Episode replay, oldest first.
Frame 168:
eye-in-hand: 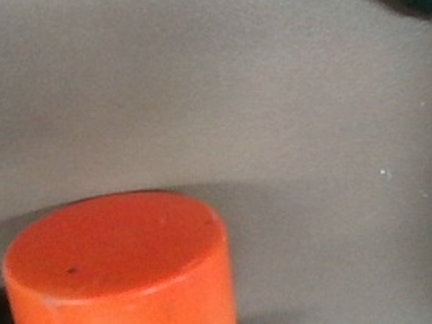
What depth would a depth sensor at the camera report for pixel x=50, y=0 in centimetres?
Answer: 13.1 centimeters
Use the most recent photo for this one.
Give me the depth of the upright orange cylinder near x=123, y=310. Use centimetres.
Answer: 11.1 centimeters
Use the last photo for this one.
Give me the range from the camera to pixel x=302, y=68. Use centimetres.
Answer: 14.7 centimeters
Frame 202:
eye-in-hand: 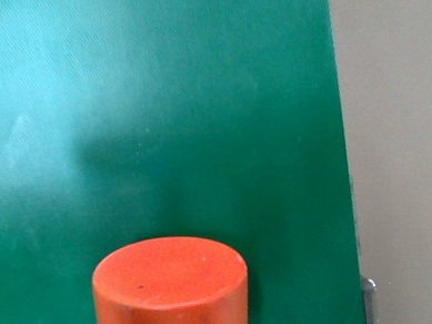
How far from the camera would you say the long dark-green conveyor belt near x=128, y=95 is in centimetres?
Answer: 15.9 centimeters
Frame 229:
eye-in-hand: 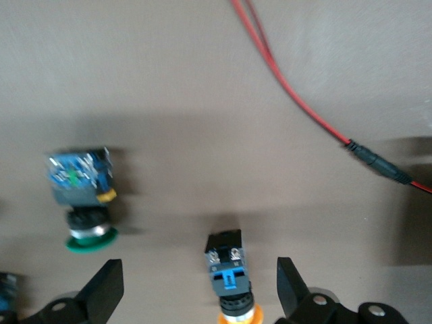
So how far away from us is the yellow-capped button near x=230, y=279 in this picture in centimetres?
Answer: 20.4 centimeters
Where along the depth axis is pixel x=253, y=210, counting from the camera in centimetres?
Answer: 22.3 centimeters
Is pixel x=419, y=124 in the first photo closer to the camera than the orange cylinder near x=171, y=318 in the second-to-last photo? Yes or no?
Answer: No
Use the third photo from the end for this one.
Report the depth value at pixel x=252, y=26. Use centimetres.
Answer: 14.1 centimeters
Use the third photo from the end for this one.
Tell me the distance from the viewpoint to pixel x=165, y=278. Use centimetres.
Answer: 11.5 centimeters
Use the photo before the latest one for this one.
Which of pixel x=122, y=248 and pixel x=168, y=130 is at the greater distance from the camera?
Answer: Pixel x=168, y=130
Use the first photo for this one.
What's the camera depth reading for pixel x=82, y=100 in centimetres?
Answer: 14.0 centimeters
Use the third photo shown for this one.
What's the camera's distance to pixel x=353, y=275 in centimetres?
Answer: 23.8 centimeters
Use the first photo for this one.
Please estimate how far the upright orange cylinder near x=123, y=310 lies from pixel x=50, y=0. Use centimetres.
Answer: 6.7 centimeters
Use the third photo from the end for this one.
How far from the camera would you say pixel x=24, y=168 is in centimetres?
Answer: 14.3 centimeters
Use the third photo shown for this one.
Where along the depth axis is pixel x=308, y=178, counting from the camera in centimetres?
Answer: 21.2 centimeters
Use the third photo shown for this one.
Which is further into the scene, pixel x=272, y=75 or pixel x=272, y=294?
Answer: Pixel x=272, y=294
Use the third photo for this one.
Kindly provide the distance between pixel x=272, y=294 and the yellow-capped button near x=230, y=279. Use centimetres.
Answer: 7.1 centimeters
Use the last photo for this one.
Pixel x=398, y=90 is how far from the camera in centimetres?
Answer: 19.0 centimeters
